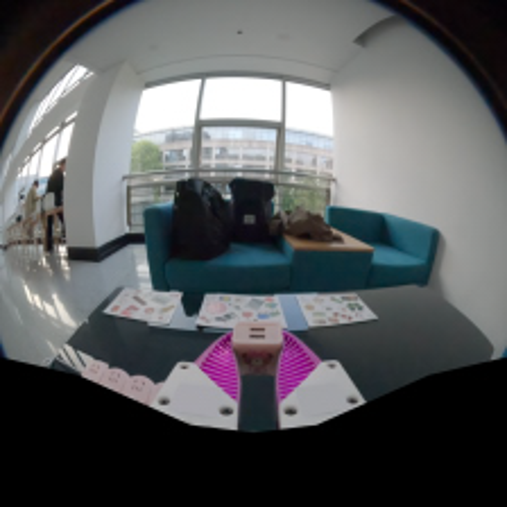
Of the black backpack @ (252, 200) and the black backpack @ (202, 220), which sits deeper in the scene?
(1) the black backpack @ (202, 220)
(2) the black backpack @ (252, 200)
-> (2) the black backpack @ (252, 200)
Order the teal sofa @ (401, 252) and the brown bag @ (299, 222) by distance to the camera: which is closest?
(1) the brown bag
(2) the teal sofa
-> (1) the brown bag
